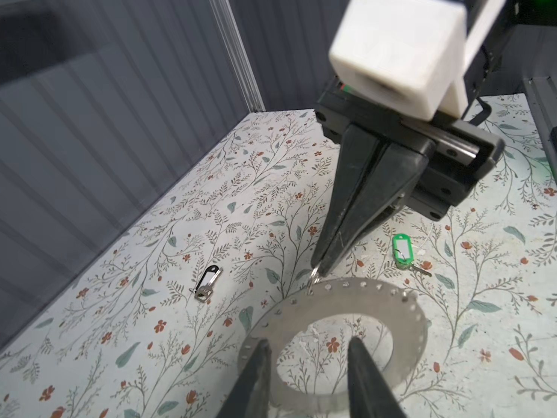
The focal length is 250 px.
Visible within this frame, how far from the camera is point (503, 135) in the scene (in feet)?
1.306

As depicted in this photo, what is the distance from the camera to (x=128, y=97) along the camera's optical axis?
1.875ft

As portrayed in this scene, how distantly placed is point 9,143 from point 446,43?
1.960 feet

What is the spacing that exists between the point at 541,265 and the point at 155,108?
2.408 ft

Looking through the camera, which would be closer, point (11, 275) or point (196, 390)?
point (196, 390)

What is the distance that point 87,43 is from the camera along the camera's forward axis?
505mm

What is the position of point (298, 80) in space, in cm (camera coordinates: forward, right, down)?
(76.2, 6.5, -36.3)

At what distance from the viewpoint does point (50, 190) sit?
48.9 centimetres

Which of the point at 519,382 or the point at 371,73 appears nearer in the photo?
the point at 371,73

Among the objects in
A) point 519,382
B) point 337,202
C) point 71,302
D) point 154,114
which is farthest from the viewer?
point 154,114

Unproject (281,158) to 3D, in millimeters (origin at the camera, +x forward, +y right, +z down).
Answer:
(573, 10, -107)

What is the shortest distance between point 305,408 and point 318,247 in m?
0.182

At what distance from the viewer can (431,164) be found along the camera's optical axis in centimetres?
13.7

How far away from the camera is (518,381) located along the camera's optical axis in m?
0.194

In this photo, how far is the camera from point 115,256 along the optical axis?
50.6 cm

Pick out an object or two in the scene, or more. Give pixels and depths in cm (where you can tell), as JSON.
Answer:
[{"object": "black-framed tag", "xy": [207, 279], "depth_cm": 38.9}, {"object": "perforated grey keyring", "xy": [356, 301]}, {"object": "green-tagged key", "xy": [402, 251], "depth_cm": 31.0}, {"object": "floral tabletop", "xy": [141, 334], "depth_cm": 36.4}]

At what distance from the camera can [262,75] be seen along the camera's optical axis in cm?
81.0

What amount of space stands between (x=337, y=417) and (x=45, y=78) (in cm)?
62.4
